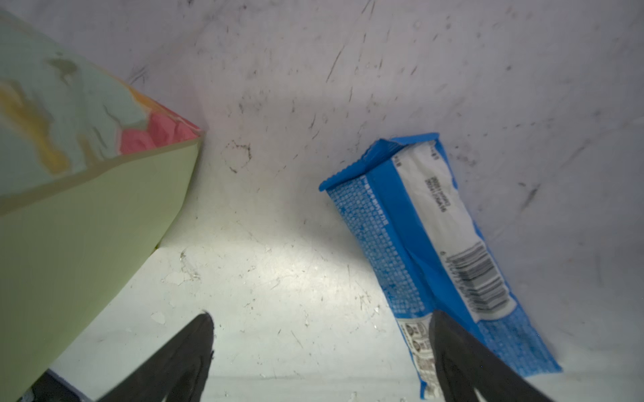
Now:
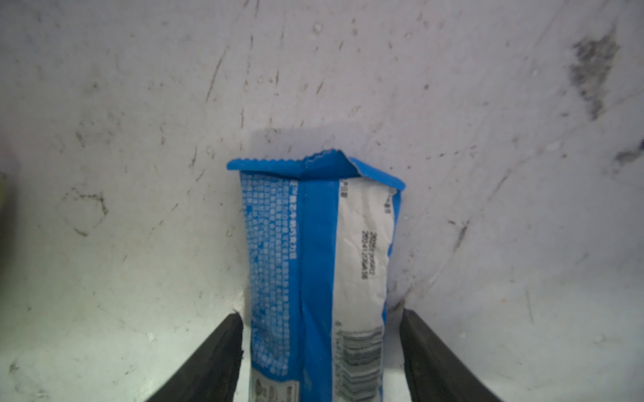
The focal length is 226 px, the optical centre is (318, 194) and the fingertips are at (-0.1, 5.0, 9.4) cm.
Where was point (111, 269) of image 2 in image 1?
[248, 197]
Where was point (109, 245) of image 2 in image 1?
[249, 180]
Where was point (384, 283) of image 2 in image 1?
[463, 208]
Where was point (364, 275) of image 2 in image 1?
[442, 208]
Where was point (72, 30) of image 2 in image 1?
[246, 36]
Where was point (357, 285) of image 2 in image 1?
[441, 218]
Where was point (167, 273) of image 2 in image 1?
[284, 203]
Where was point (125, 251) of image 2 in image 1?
[259, 185]
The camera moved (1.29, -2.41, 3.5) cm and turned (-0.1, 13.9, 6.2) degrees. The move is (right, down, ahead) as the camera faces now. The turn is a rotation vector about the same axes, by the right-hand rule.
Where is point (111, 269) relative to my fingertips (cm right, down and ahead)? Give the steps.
In image 1: (248, 197)
Lens distortion: small
With the camera's turn undone = (248, 197) rotated by (0.1, -13.9, -6.2) degrees = (183, 209)
Parallax in x = 183 - 111 = 72 px
Pixels from centre = 183 - 318 = -135 px
Depth = (focal length * move right - pixels from centre * move ahead) / parallax = (226 * 1.29 - (-135) * 3.5) / 72 = (291.54 - (-472.5)) / 72 = 764.04 / 72 = 10.6 cm
Right of the camera: about -9.7 cm
Down from the camera: about 3.3 cm
From the fingertips = (right, down, depth) - fingertips = (-9.7, 3.3, 10.6) - (-0.1, 5.0, 9.4) = (-9.6, -1.7, 1.2) cm
Would closing now pinch that exact spot? no
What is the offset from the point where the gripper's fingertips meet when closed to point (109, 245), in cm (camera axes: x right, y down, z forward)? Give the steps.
In image 1: (249, 180)
Lens distortion: small
With the camera's turn undone = (249, 180) rotated by (0.1, -13.9, -6.2) degrees = (182, 190)
Parallax in x = 182 - 109 = 73 px
Pixels from centre = 182 - 318 = -136 px
Depth = (focal length * move right - pixels from centre * move ahead) / parallax = (226 * 1.29 - (-136) * 3.5) / 73 = (291.54 - (-476)) / 73 = 767.54 / 73 = 10.5 cm
Right of the camera: about -9.7 cm
Down from the camera: about 2.2 cm
From the fingertips = (right, down, depth) - fingertips = (-9.7, 2.2, 10.5) - (-0.1, 5.0, 9.4) = (-9.6, -2.8, 1.1) cm
Would closing now pinch that exact spot? no
